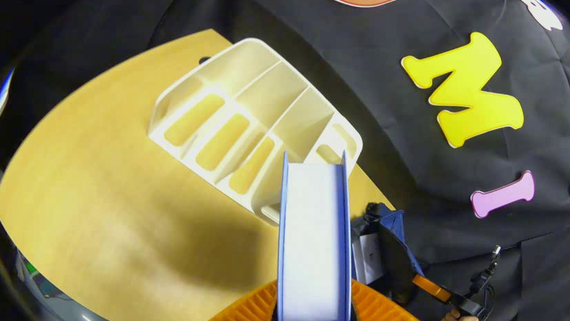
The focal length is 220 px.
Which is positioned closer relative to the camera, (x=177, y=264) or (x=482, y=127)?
(x=177, y=264)

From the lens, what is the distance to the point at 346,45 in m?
0.449

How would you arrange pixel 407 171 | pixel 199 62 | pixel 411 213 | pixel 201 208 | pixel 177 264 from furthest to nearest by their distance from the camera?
1. pixel 411 213
2. pixel 407 171
3. pixel 199 62
4. pixel 201 208
5. pixel 177 264

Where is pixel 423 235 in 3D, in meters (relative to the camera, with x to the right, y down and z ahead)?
(0.654, 0.394, 0.822)

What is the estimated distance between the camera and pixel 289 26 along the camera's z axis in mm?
457

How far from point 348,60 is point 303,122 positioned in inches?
8.96

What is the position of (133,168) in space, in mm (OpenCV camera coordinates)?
(-272, 3, 320)

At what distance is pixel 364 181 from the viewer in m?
0.723

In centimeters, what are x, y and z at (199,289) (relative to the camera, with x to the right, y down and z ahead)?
(-16.5, 24.8, 30.1)

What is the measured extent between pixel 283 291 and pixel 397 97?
564 mm

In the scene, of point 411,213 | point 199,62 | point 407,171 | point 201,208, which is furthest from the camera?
point 411,213

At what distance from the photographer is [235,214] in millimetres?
399

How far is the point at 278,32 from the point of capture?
1.571ft

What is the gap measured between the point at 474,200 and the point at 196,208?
869 millimetres

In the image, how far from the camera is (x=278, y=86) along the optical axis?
399mm

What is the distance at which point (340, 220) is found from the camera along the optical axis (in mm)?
121

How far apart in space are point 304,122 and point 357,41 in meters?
0.272

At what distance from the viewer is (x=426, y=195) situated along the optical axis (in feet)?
2.184

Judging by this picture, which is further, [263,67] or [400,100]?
[400,100]

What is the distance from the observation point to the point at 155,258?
0.286 m

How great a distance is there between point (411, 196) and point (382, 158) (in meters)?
0.230

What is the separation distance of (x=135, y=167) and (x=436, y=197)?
2.939 ft

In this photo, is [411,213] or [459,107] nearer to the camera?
[459,107]
